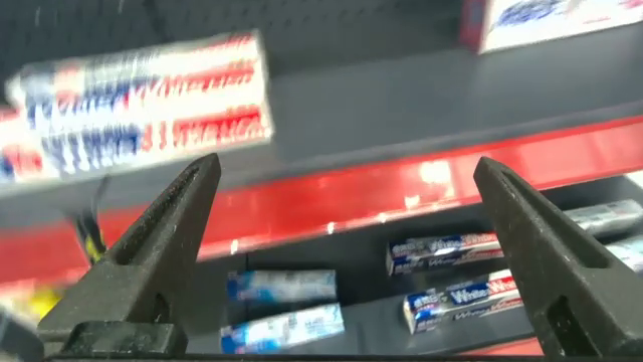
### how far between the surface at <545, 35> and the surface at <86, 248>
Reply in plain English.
They're about 43.4 centimetres apart.

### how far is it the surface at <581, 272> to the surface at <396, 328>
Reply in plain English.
My estimate is 50.7 centimetres.

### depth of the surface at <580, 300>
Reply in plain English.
7.3 centimetres or so.

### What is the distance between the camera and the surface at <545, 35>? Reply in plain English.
It's about 32.6 centimetres away.

